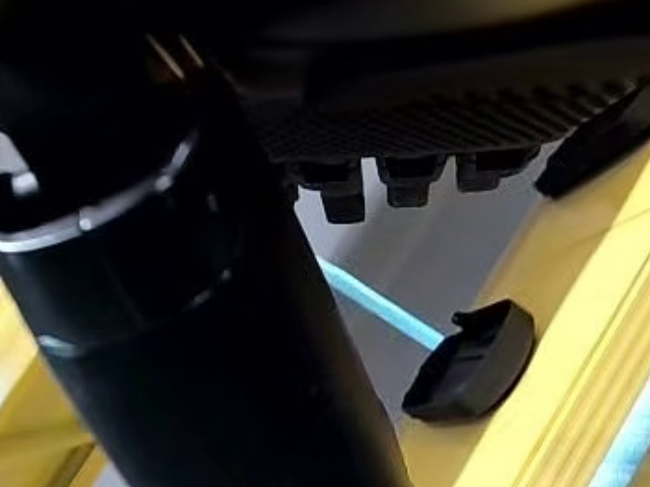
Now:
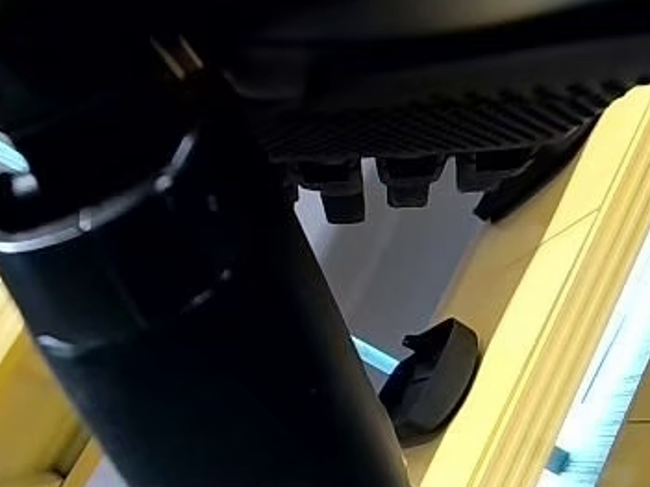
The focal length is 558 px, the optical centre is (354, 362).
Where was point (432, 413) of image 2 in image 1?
[484, 395]
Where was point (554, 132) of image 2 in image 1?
on the gripper
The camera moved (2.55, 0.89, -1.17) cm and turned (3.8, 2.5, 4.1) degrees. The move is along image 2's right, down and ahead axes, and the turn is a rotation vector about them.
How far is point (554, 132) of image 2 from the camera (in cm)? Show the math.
In image 1: it moves with the camera, so can't triangulate
Depth ≈ 6.3 cm
